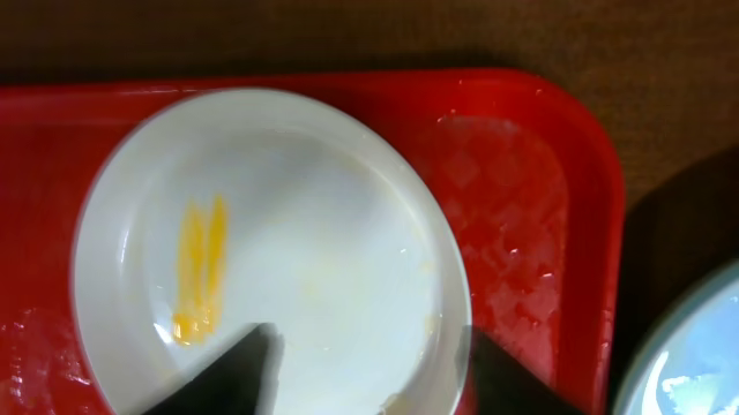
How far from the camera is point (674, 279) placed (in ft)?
0.47

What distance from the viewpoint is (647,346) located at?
132 mm

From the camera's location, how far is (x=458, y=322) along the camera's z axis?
0.15 meters

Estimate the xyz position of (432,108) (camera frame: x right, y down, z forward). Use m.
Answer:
(0.027, -0.040, 0.155)

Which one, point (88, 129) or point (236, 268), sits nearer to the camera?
point (236, 268)

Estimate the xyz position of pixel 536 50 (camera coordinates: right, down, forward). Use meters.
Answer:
(0.069, -0.063, 0.150)

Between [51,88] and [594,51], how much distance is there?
0.26 m

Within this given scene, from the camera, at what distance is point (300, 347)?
0.17 metres

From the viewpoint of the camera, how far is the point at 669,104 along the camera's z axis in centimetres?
14.0

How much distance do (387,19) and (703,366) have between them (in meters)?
0.18

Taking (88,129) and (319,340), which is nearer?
(319,340)

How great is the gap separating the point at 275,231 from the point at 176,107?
0.229 feet

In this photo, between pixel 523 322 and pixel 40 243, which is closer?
pixel 523 322

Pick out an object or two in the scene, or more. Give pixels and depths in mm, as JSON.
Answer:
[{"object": "tray", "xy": [520, 173], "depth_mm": 151}, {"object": "plate", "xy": [290, 254], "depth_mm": 169}]

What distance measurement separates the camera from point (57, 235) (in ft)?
0.71

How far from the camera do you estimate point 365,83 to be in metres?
0.15

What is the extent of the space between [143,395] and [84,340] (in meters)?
0.04

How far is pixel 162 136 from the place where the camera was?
6.65 inches
